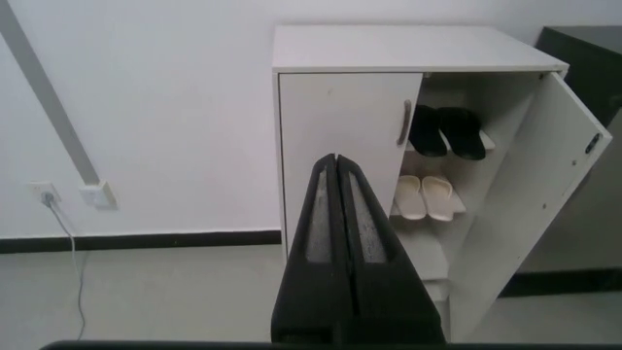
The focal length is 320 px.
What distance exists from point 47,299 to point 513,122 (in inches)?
56.48

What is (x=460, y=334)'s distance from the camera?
0.973 m

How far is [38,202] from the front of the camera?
1014 mm

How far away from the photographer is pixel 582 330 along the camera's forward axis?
1.029 m

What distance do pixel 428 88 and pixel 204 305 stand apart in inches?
37.19

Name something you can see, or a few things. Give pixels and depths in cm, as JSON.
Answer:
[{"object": "open door", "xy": [549, 185], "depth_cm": 61.2}]

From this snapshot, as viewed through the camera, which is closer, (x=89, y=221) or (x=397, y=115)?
(x=397, y=115)

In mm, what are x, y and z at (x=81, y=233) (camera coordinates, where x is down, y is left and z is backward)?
(192, 801, -1108)

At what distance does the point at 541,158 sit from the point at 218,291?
0.976 meters

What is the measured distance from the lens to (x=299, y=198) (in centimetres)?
68.2

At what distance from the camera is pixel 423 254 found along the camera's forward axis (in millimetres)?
1024

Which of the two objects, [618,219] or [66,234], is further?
[66,234]

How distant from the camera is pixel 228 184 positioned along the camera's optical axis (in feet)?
3.337

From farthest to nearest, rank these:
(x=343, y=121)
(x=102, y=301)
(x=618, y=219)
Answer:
(x=102, y=301)
(x=618, y=219)
(x=343, y=121)

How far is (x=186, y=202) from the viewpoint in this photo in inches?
41.46

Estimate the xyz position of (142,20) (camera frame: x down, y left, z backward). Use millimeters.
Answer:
(-355, 375, -709)

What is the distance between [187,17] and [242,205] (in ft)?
1.928

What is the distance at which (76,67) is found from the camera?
0.761m
